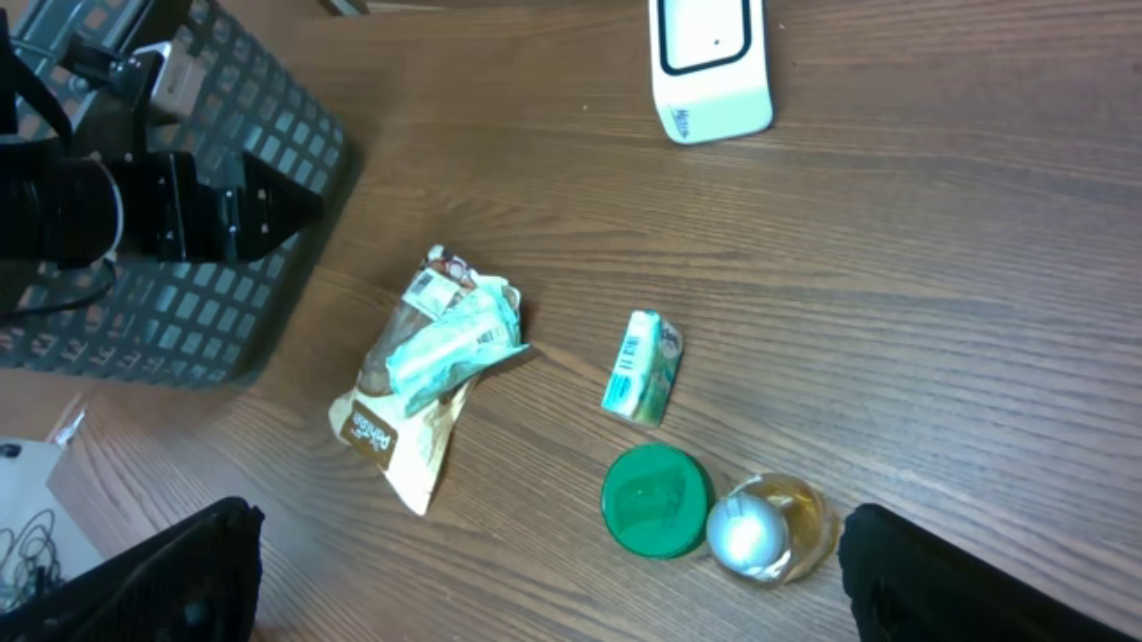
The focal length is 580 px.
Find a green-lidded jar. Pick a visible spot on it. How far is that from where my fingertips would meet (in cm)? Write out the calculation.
Where the fingertips would meet: at (564, 530), depth ~ 9.5 cm
Green-lidded jar: at (655, 500), depth ~ 33.6 cm
Ahead = object depth - fingertip depth = 33.6 - 9.5 = 24.1 cm
Right of the fingertips ~ 5.2 cm
Down from the fingertips ~ 7.1 cm
Distance = sqrt(ahead**2 + right**2 + down**2) = sqrt(24.1**2 + 5.2**2 + 7.1**2) = 25.7 cm
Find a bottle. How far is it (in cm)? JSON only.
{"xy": [771, 525], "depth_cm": 23.4}
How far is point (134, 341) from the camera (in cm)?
54.0
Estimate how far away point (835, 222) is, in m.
0.428
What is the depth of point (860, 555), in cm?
9.0
